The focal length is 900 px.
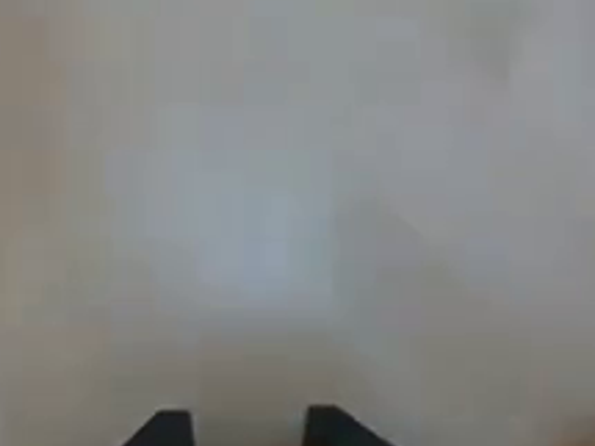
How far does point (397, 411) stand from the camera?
3.93 inches

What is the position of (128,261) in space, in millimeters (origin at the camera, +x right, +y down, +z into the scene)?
(-19, 4, 99)

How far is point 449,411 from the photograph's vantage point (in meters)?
0.100

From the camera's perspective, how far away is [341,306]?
0.330 ft

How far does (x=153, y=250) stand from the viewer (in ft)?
0.326

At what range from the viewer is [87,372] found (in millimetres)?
97

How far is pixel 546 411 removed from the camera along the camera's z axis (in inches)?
3.99

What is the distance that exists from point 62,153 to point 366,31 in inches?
1.45

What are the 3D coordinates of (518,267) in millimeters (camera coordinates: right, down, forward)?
(24, 5, 103)

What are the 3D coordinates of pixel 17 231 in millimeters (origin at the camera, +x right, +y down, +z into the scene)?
(-31, 1, 98)

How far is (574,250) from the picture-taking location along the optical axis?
4.10 inches

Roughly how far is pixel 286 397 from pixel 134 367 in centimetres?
1.7

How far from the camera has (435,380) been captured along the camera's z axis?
0.101 metres

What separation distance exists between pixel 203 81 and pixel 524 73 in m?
0.036

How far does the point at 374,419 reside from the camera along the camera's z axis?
99 mm

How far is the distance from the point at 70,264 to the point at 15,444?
0.069 feet

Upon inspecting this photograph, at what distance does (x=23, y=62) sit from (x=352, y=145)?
0.126ft
